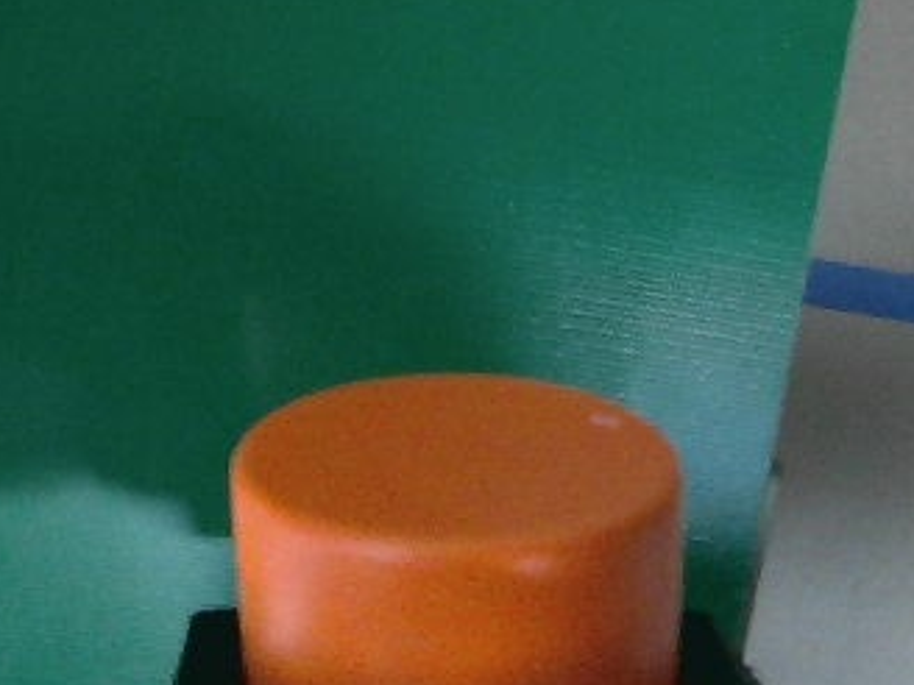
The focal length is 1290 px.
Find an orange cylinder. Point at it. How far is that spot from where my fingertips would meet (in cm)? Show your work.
Where the fingertips would meet: pixel (463, 673), depth ~ 16.0 cm
Orange cylinder: pixel (458, 541), depth ~ 12.0 cm
Ahead = object depth - fingertip depth = 12.0 - 16.0 = -4.0 cm
Right of the fingertips ~ -0.3 cm
Down from the fingertips ~ -2.7 cm
Total distance = sqrt(ahead**2 + right**2 + down**2) = sqrt((-4.0)**2 + (-0.3)**2 + (-2.7)**2) = 4.8 cm
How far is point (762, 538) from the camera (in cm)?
19.7
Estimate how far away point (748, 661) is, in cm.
27.7
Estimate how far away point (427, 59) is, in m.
0.185
